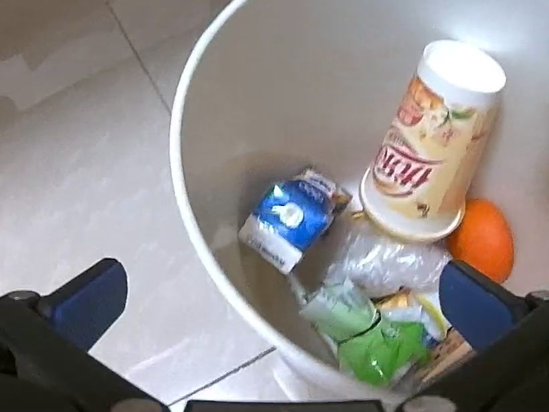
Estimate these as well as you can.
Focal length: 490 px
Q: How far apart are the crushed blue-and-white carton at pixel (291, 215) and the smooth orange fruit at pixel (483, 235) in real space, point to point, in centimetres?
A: 15.1 cm
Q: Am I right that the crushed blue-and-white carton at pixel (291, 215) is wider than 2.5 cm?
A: yep
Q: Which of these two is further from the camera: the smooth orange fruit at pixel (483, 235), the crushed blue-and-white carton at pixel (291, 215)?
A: the smooth orange fruit
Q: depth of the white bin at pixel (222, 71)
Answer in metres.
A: 0.252 m
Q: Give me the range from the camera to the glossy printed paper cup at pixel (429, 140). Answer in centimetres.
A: 27.5 cm
